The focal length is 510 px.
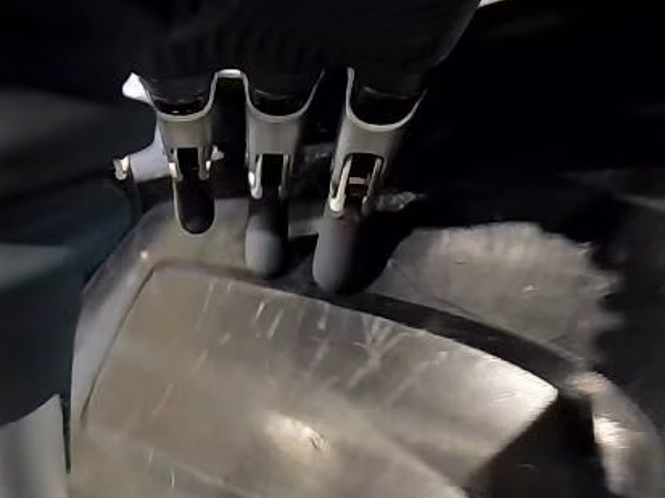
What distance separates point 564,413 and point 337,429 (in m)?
0.05

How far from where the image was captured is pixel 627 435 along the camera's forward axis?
0.11 meters

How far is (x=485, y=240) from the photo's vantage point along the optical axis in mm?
138

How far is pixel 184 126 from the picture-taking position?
0.14 m

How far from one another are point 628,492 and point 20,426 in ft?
0.36

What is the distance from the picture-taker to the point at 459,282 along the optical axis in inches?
5.35

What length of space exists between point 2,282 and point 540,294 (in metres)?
0.11

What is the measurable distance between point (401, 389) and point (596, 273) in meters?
0.05

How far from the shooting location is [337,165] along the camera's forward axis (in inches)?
5.50

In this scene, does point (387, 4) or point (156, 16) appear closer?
point (156, 16)

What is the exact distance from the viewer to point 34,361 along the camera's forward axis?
59 millimetres

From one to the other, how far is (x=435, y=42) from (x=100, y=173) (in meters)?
0.06

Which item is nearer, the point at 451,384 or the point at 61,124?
the point at 61,124

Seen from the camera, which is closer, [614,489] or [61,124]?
[61,124]

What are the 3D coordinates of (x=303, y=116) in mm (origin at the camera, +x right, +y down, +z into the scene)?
(-8, -36, 143)

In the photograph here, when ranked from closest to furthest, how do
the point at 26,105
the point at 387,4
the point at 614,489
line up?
the point at 26,105 < the point at 387,4 < the point at 614,489

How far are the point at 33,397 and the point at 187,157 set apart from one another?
10.0 centimetres

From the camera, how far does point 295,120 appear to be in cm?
14.2

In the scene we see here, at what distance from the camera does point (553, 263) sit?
0.13m

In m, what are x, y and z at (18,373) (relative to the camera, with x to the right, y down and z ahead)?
(-0.040, 0.016, 0.058)

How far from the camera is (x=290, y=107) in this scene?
0.451 feet

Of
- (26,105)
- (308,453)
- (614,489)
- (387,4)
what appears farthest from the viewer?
(308,453)

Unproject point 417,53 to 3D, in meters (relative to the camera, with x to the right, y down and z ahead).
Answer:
(0.013, -0.032, 0.092)
